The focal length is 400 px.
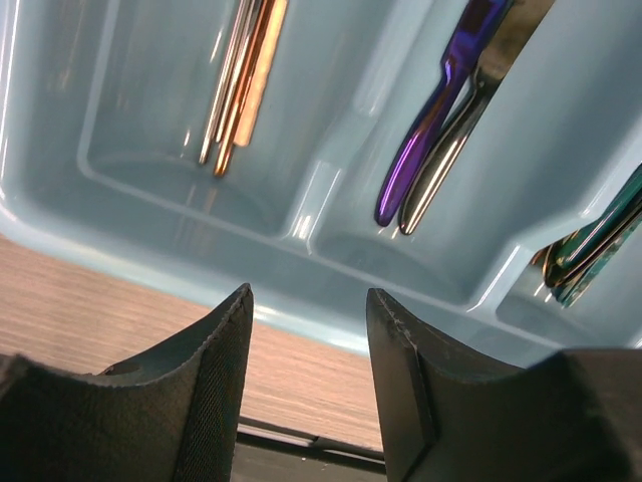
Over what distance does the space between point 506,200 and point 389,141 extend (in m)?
0.077

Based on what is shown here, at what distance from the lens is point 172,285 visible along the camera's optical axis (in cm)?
17.3

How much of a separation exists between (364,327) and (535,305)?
0.161 metres

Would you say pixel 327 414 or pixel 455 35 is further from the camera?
pixel 327 414

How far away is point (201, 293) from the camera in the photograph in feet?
0.575

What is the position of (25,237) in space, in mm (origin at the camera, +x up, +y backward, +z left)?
(2, -160, 122)

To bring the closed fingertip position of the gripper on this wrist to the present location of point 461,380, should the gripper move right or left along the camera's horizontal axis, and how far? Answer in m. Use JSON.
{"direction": "right", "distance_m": 0.023}

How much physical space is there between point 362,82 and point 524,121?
0.125 metres

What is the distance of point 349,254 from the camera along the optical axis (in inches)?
9.26

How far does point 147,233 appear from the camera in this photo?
0.176 m

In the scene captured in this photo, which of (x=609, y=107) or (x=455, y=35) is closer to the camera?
(x=609, y=107)

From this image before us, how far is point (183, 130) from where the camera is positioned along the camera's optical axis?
0.229 meters

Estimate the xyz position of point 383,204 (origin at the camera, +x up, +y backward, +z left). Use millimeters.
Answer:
(25, -252, -39)

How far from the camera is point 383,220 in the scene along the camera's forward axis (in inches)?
10.08

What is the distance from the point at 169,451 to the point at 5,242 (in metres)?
0.268

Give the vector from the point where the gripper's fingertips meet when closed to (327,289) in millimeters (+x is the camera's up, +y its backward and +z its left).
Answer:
(-5, -50, -6)

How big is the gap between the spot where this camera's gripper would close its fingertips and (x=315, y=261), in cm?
6.5

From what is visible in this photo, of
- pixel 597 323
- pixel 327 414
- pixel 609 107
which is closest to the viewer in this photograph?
pixel 609 107

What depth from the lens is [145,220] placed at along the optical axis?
0.183m

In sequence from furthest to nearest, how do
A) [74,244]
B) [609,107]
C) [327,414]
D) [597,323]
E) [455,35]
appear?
[327,414]
[597,323]
[455,35]
[609,107]
[74,244]

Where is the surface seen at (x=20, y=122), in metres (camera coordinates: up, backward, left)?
(0.045, -0.144, 0.112)

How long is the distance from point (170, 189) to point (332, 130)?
3.72 inches

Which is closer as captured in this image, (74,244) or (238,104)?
(74,244)

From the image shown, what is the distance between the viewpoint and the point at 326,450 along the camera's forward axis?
0.356 meters

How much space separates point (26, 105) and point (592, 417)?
0.183 metres

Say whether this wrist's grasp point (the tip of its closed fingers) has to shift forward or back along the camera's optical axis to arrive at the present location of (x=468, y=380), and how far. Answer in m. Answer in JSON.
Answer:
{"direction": "back", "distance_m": 0.097}

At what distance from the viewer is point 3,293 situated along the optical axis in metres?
0.271
